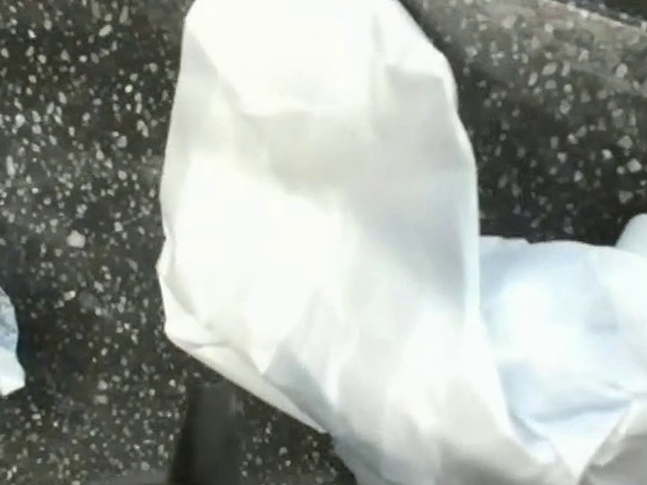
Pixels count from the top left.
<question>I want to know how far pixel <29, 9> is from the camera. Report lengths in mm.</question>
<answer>Approximately 232 millimetres</answer>
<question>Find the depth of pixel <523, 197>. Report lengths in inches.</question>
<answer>Approximately 8 inches</answer>
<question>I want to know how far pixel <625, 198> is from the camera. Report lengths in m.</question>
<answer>Approximately 0.19 metres</answer>
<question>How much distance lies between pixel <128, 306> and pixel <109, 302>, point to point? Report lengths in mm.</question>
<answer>Approximately 6 millimetres</answer>
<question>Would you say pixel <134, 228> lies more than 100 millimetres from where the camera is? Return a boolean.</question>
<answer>True</answer>
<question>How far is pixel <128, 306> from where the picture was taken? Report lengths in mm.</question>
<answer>Approximately 242 millimetres</answer>
